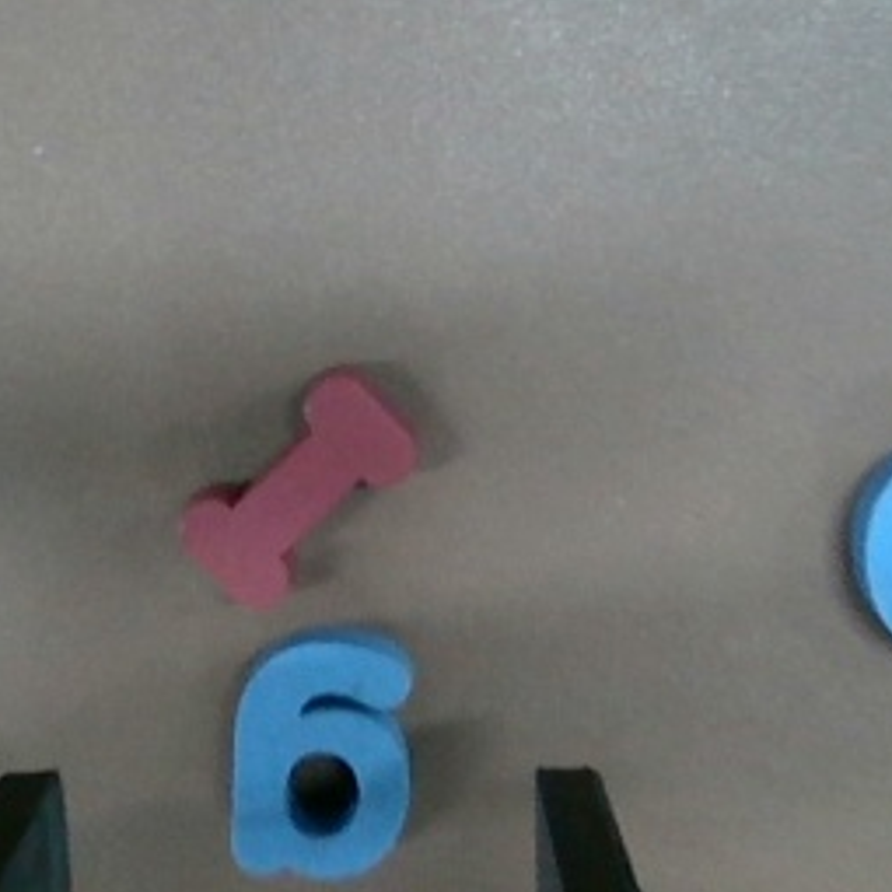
The blue letter at (323, 760) has a width of 23 mm.
Looking through the camera, the blue letter at (323, 760) is about 186 mm away.
From one end to the other, the blue letter at (323, 760) is roughly 34 mm.
